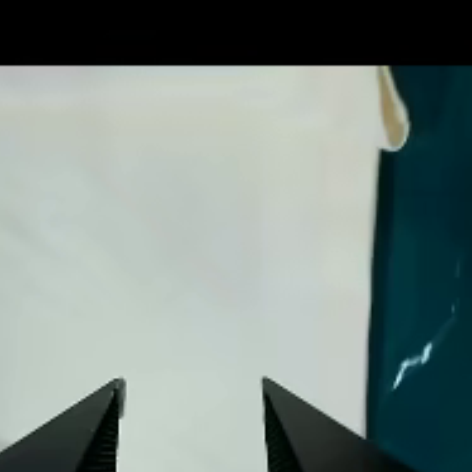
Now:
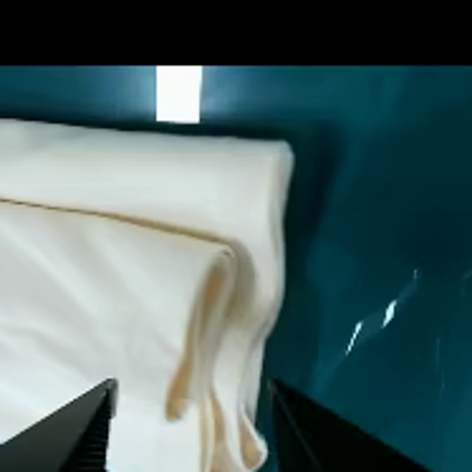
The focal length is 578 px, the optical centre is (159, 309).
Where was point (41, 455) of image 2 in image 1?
on the gripper
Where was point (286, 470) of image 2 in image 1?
on the gripper
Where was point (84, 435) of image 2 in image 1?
on the gripper
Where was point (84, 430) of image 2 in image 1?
on the gripper
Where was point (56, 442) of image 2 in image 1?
on the gripper
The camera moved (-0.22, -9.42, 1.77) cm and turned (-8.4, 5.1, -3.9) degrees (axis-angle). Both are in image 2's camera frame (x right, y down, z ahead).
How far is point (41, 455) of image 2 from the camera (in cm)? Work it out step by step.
In image 1: it moves with the camera, so can't triangulate
Depth: about 11.5 cm
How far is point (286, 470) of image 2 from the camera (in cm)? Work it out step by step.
In image 1: it moves with the camera, so can't triangulate
Depth: about 16.3 cm
